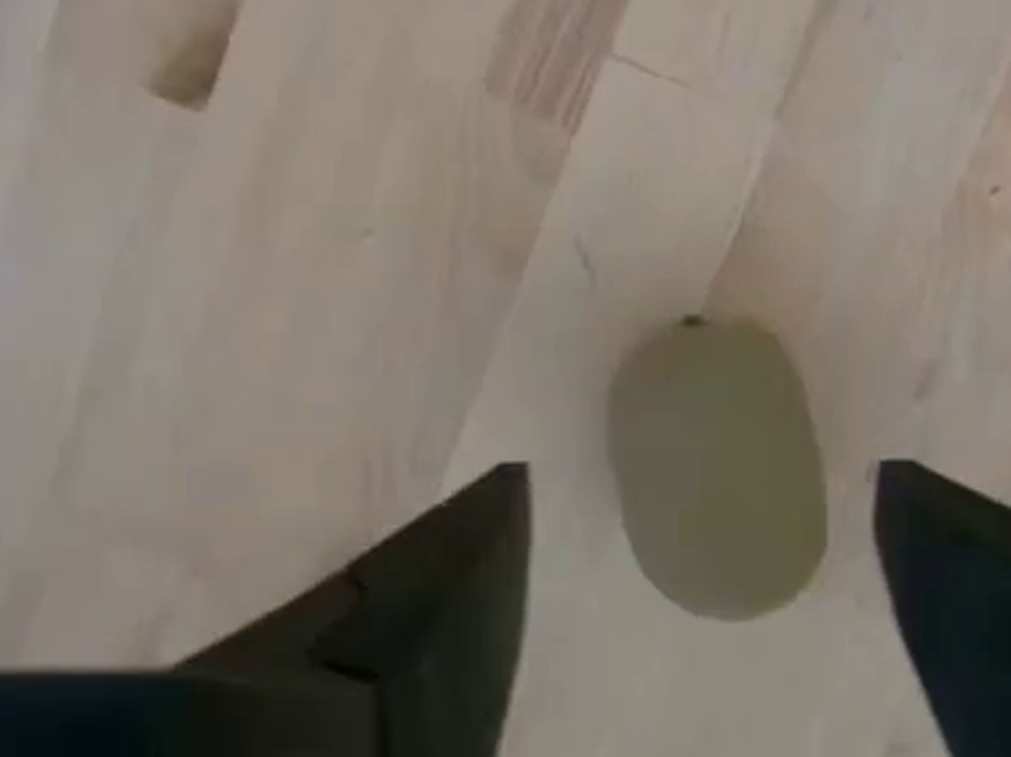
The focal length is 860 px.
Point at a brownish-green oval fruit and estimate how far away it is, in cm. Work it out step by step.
Position in the image: (716, 451)
Opposite edges: (691, 320), (746, 617)
Size in pixels = sqrt((746 - 691)^2 + (617 - 320)^2) = 302 px
Real size: about 7.3 cm
Distance from the camera = focal length * real size / size in pixels = 860 * 7.3 / 302 = 20.8 cm
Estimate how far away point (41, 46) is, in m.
0.235
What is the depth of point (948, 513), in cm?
8.6
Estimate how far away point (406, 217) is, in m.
0.232
